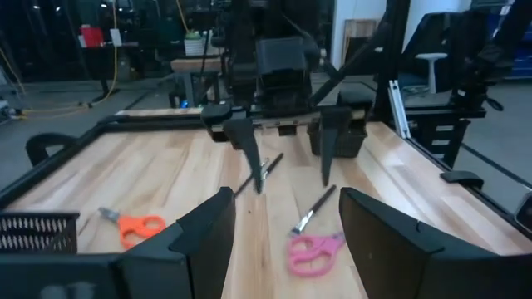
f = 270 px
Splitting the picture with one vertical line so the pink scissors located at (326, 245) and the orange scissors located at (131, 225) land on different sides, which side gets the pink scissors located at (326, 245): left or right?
right
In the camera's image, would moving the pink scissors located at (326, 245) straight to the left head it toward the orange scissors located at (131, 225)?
yes
